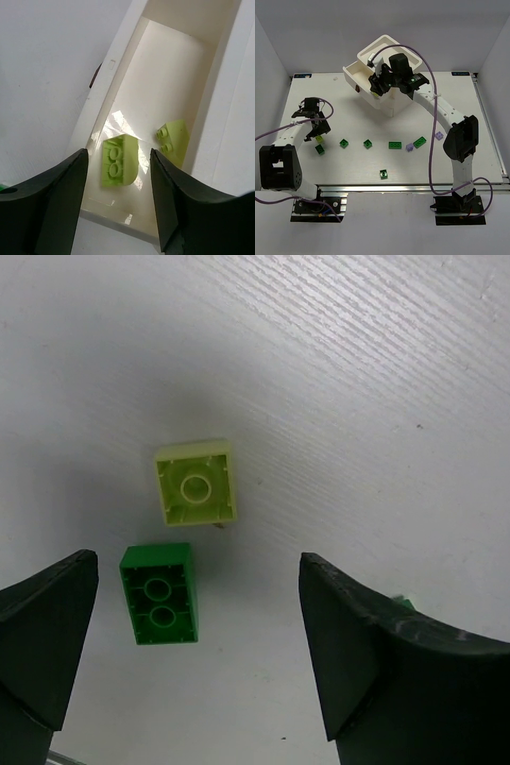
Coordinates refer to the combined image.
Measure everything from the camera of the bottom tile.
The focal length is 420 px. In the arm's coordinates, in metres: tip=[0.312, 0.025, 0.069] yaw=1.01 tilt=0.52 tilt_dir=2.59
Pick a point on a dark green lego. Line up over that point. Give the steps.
Dark green lego: at (159, 593)
Where the gripper would land: (200, 523)
Offset right in the picture ≈ -0.021 m
Offset up in the picture ≈ -0.039 m
Picture right, in the arm's axes = (cos(yaw), sin(yaw)) = (cos(1.01), sin(1.01)) = (0.532, 0.847)
Picture up, in the arm's axes = (-sin(yaw), cos(yaw)) = (-0.847, 0.532)
Move = offset right × picture right + offset up × picture up = -0.021 × (0.532, 0.847) + (-0.039) × (-0.847, 0.532) = (0.022, -0.039) m
Target = tip + move = (0.312, 0.025) + (0.022, -0.039) = (0.334, -0.014) m
Length of the move = √(0.022² + (-0.039)²) = 0.045 m
Already lined up (within 0.02 m)? 0.045 ≥ 0.02, so no
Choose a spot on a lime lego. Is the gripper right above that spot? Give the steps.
Lime lego: at (194, 482)
Where the gripper would land: (200, 523)
Offset right in the picture ≈ -0.003 m
Offset up in the picture ≈ 0.017 m
Picture right, in the arm's axes = (cos(yaw), sin(yaw)) = (cos(1.01), sin(1.01)) = (0.532, 0.847)
Picture up, in the arm's axes = (-sin(yaw), cos(yaw)) = (-0.847, 0.532)
Move = offset right × picture right + offset up × picture up = -0.003 × (0.532, 0.847) + 0.017 × (-0.847, 0.532) = (-0.016, 0.007) m
Target = tip + move = (0.312, 0.025) + (-0.016, 0.007) = (0.296, 0.032) m
Length of the move = √((-0.016)² + 0.007²) = 0.017 m
Lined up (within 0.02 m)? 0.017 < 0.02, so yes
